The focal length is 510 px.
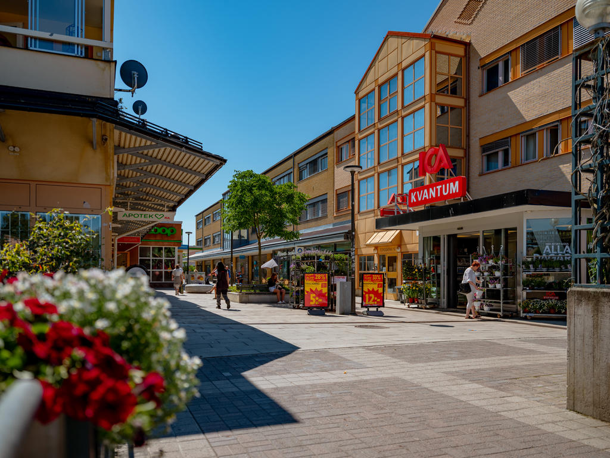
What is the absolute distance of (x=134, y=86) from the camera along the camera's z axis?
43.5 feet

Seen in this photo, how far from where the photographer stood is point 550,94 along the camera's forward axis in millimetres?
18078

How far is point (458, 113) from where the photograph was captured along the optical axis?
2331 centimetres

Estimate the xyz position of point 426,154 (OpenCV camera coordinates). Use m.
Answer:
(5.12, -3.12, 21.39)

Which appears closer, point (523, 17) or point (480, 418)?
point (480, 418)

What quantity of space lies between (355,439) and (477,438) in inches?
42.7

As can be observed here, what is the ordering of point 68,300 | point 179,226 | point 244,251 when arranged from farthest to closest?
point 244,251, point 179,226, point 68,300

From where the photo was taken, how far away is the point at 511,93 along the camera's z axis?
1994 centimetres

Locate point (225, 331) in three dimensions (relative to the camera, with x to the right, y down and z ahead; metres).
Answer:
(-1.77, 2.28, 11.34)

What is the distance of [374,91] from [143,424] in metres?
27.9

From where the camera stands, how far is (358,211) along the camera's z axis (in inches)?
1152

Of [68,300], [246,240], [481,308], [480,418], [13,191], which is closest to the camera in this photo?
[68,300]

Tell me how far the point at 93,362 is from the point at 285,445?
3103 millimetres

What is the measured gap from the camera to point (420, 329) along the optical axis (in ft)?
41.6

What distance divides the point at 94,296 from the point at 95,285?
106 mm

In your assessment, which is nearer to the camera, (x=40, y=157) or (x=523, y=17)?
(x=40, y=157)

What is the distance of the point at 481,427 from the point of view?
4.81 m

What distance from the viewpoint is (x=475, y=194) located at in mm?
21906

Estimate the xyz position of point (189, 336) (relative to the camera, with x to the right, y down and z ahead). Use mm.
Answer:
(-2381, 2208, 10516)

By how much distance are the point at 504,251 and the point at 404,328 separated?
20.6 ft

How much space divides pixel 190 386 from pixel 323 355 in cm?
660

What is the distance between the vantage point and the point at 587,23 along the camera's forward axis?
5531 millimetres

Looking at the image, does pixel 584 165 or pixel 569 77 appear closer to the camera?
pixel 584 165
